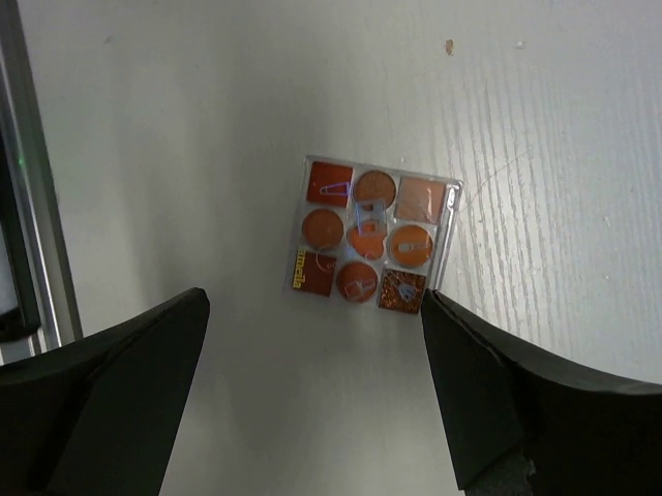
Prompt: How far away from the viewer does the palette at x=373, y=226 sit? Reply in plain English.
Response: 18.8 cm.

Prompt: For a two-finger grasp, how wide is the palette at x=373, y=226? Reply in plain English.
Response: My estimate is 7.2 cm.

